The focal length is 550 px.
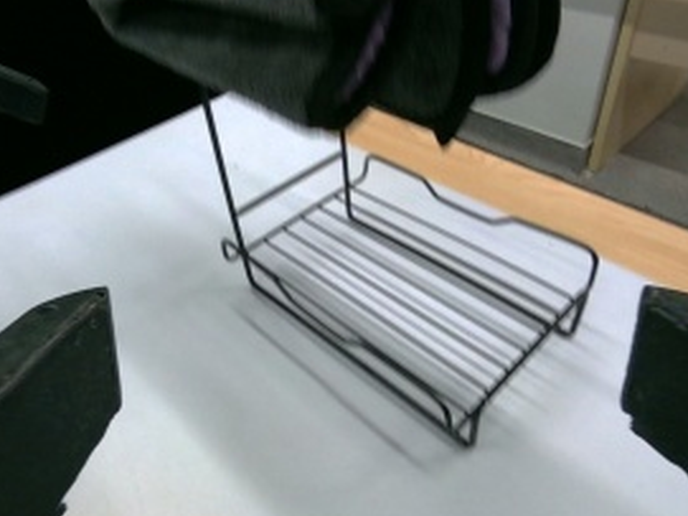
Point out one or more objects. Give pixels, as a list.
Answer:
- towel (290, 29)

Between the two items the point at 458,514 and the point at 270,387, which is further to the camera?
the point at 270,387

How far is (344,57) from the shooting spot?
155 mm

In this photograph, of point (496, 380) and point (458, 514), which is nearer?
point (458, 514)

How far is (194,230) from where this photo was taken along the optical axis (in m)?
0.469

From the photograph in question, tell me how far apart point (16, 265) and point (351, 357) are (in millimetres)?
299

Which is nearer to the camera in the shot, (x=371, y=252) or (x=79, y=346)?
(x=79, y=346)

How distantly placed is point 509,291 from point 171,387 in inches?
9.31

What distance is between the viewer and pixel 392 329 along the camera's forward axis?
14.56 inches

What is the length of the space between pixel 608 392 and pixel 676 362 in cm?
27.1

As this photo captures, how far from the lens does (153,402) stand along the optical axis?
337 mm

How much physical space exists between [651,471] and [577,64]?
1.355 metres

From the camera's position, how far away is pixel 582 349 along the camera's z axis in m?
0.348

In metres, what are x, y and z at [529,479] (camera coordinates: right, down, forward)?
(0.096, 0.115, 0.288)

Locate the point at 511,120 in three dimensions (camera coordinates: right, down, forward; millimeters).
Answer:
(489, -402, 1649)

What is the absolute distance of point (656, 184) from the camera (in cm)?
150.0

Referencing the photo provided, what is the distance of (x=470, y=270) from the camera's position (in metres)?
0.408

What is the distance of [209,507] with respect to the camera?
286mm
